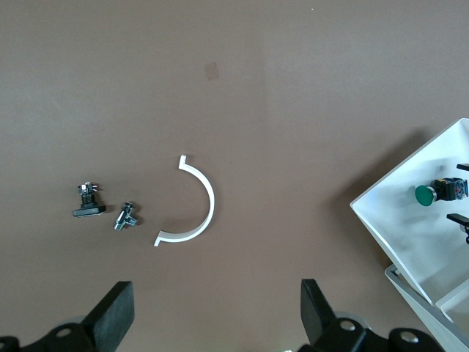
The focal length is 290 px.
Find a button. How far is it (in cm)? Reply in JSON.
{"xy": [429, 194], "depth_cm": 50.7}
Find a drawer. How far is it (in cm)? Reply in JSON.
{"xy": [400, 226], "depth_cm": 56.0}
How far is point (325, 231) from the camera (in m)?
0.613
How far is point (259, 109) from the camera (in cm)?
55.2
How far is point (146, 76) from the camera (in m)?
0.529
